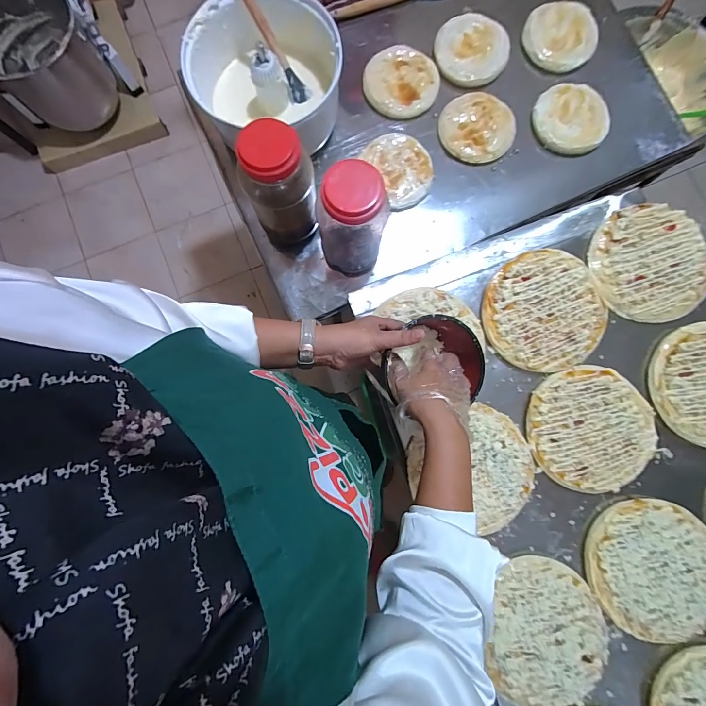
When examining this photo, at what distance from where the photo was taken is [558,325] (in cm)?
60.9

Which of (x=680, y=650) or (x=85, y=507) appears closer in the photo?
(x=85, y=507)

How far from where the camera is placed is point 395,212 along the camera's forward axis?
721 mm

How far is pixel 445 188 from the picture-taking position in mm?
737

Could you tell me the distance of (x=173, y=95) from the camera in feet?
5.375

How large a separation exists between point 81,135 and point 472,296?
5.971 feet

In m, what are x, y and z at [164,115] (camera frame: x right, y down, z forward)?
(-0.845, -1.065, 1.617)

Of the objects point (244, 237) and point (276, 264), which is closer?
point (276, 264)

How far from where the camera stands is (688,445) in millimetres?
606

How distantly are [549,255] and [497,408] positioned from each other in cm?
27.6

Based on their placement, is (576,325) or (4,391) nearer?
(4,391)

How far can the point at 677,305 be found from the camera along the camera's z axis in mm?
617

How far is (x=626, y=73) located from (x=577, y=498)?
888 mm

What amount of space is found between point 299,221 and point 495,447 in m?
0.506

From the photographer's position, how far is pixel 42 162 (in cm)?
161.1

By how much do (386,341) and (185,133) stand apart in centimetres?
169.3

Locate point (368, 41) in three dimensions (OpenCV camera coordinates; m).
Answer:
(0.035, -0.685, 0.794)

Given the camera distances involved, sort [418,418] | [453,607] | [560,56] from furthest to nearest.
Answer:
[560,56]
[418,418]
[453,607]

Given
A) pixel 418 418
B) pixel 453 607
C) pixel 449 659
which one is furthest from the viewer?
pixel 418 418

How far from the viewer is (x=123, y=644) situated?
0.103 metres

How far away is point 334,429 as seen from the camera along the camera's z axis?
359 millimetres

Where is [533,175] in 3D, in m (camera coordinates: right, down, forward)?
(0.378, -0.371, 0.754)

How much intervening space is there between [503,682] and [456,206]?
0.818 m
